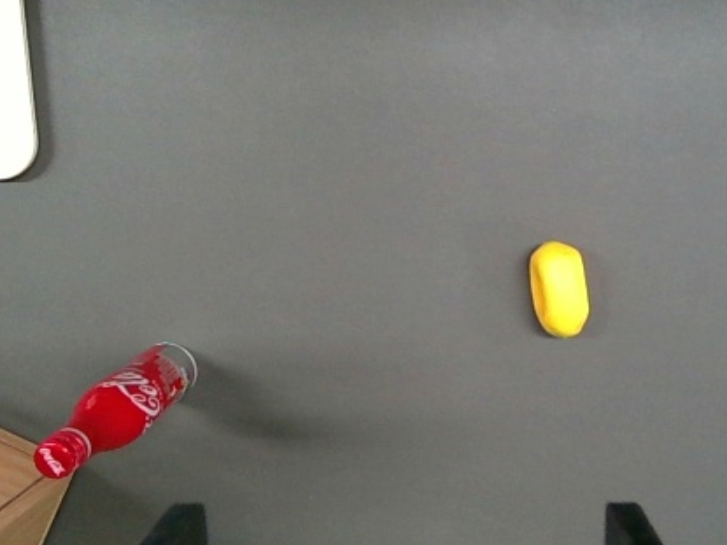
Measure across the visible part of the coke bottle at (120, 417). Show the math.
Real span ≈ 5.2 cm
Edges: (91, 387), (139, 437)
Span in the image = √((139 − 91)² + (437 − 387)²) = 69 px
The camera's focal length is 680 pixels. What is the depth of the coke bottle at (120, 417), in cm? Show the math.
Depth = focal length × real span ÷ span in the image = 680 × 5.2 ÷ 69 = 51.2 cm
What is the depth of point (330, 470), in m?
0.635
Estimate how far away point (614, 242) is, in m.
0.595
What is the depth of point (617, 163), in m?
0.582
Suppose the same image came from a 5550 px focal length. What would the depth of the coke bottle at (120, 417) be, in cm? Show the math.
Depth = focal length × real span ÷ span in the image = 5550 × 5.2 ÷ 69 = 418.3 cm
